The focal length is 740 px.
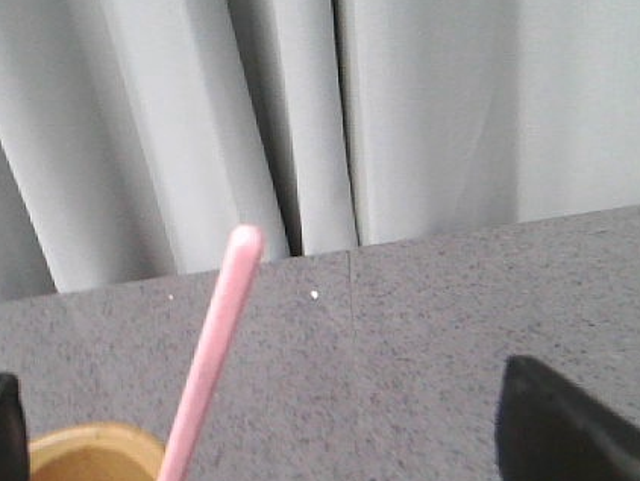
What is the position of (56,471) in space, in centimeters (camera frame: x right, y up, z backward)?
(-8.4, -7.4, -23.6)

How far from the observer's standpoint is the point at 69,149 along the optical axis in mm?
522

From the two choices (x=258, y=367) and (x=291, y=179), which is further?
(x=291, y=179)

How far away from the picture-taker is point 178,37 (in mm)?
459

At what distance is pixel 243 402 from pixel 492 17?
0.961 feet

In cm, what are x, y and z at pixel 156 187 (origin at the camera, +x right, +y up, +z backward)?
(-12.2, 4.0, -55.1)

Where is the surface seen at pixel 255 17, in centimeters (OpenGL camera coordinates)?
(-4.2, 14.6, -48.2)

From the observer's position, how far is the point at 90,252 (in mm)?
559

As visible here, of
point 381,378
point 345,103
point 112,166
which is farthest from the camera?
point 112,166

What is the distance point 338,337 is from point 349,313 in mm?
23

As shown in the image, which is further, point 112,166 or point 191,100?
point 112,166

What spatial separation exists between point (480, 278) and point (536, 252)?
0.142 ft

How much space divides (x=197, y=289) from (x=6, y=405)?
430 millimetres

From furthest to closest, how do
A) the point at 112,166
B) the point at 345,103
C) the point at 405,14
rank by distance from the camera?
the point at 112,166 > the point at 345,103 > the point at 405,14

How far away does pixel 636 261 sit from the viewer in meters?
0.470

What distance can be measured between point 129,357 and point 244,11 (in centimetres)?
23.7

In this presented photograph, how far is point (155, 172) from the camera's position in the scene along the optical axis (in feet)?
1.778

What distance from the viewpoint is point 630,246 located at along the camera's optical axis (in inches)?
19.05

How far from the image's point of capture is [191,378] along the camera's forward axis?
17.6 centimetres

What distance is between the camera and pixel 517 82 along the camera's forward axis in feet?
1.723

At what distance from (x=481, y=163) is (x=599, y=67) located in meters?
0.097

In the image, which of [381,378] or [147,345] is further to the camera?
[147,345]

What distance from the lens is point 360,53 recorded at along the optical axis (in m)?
0.473
